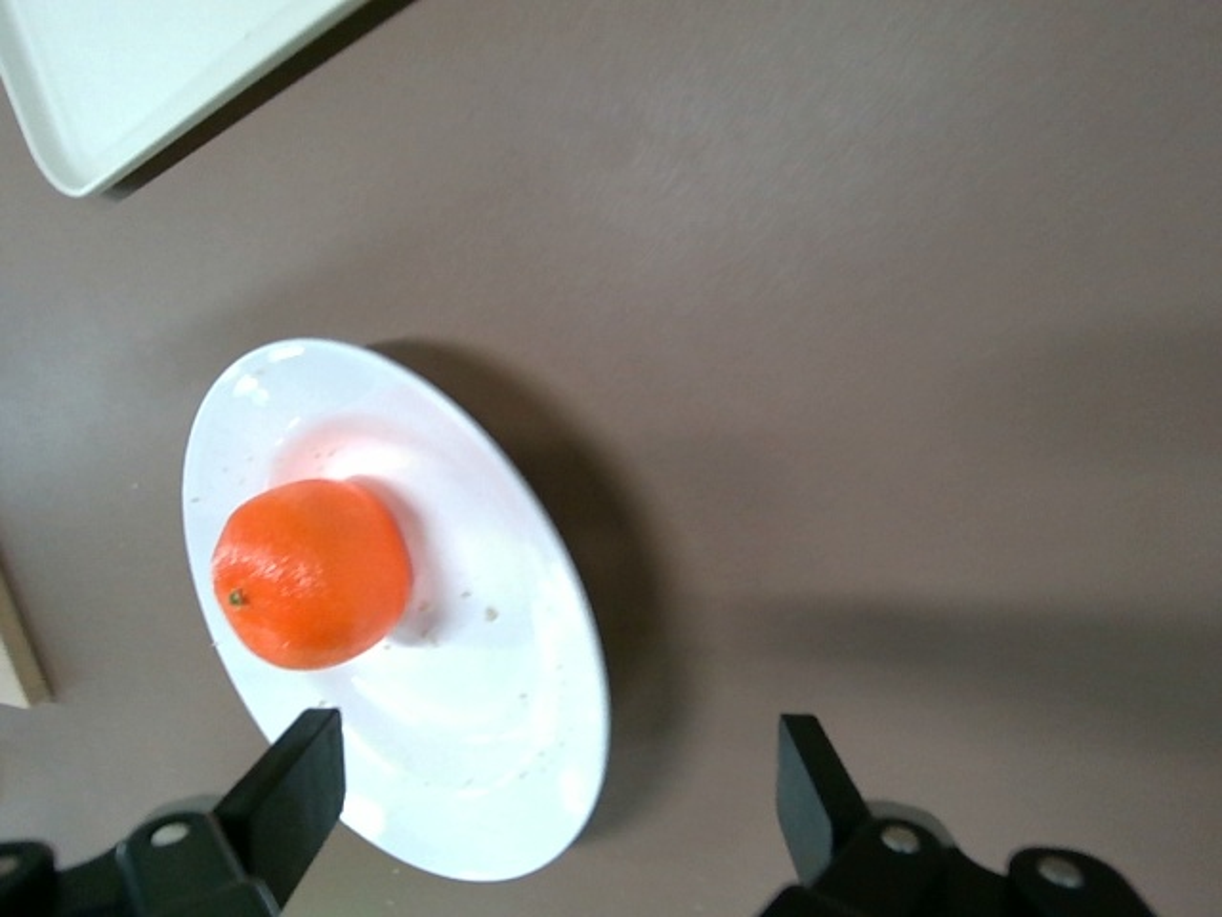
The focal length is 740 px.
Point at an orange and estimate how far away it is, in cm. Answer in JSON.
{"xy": [312, 574], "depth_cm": 25.9}
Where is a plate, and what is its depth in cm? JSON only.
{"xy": [497, 746], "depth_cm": 29.2}
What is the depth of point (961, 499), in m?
0.189
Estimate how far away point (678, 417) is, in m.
0.224
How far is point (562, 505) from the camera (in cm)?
25.7
